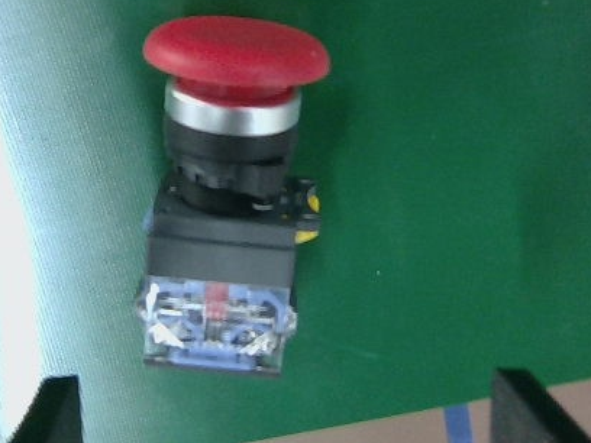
Distance from the fingertips to the red button: 8.1 cm.
